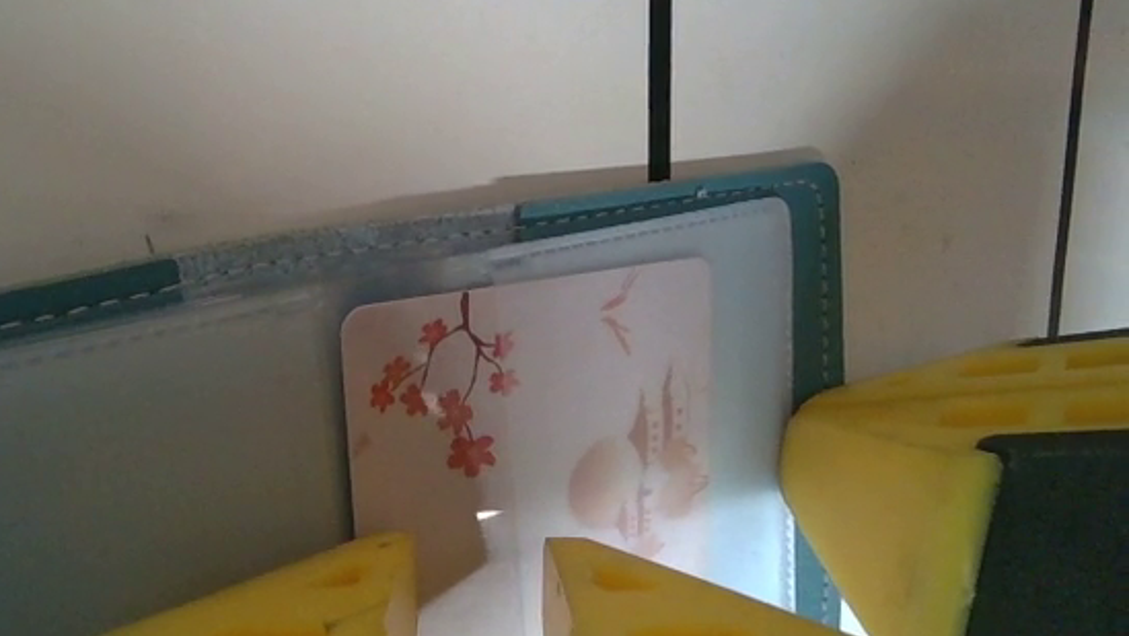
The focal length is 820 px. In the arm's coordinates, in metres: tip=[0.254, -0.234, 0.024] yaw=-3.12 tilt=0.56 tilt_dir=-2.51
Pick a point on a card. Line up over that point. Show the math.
Card: pixel (533, 400)
Spot straight below the gripper: (425, 522)
Error right in the image ~ 0.016 m
Error up in the image ~ 0.015 m
Image right, in the arm's axes = (cos(yaw), sin(yaw)) = (cos(-3.12), sin(-3.12)) = (-1.000, -0.022)
Image up, in the arm's axes = (-sin(yaw), cos(yaw)) = (0.022, -1.000)
Move = error right * image right + error up * image up = 0.016 * (-1.000, -0.022) + 0.015 * (0.022, -1.000) = (-0.016, -0.015) m
Goal = tip + move = (0.254, -0.234) + (-0.016, -0.015) = (0.238, -0.249) m
Distance to move = sqrt((-0.016)**2 + (-0.015)**2) = 0.022 m
Lined up before the move (within 0.02 m)? 0.022 >= 0.02, so no
